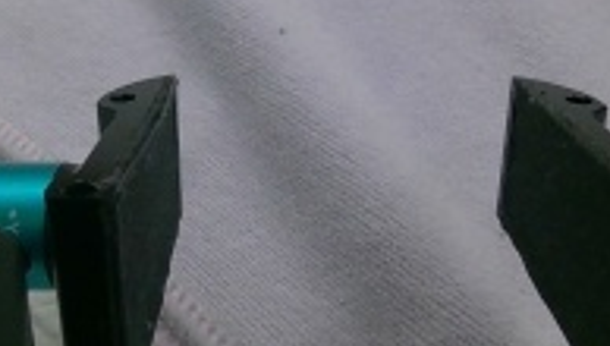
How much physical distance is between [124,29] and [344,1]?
59mm

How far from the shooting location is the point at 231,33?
175mm

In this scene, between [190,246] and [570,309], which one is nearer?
[570,309]

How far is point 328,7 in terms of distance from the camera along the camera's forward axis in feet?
0.594

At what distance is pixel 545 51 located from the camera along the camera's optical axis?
6.96 inches

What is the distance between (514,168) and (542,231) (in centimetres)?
1.3

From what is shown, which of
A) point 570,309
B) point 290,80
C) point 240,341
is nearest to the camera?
point 570,309

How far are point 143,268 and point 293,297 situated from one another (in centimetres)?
6.4

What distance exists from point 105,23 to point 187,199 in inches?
2.28

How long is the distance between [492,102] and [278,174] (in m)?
0.056

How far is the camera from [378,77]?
0.170 m

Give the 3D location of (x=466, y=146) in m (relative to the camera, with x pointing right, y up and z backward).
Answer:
(0.038, 0.006, -0.161)

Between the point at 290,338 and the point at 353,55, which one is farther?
the point at 353,55

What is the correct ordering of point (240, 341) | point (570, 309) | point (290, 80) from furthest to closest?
point (290, 80) > point (240, 341) > point (570, 309)

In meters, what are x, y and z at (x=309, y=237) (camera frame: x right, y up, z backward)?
(0.001, -0.013, -0.148)

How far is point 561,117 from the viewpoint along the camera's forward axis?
91 millimetres

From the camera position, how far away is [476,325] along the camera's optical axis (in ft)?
0.459

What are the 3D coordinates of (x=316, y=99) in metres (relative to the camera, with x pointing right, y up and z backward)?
(0.003, 0.018, -0.166)

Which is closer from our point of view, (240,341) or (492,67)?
(240,341)

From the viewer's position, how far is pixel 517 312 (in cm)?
14.2

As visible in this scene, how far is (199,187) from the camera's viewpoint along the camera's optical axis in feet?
0.499

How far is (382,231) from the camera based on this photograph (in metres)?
0.149

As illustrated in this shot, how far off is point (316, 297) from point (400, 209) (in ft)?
0.090
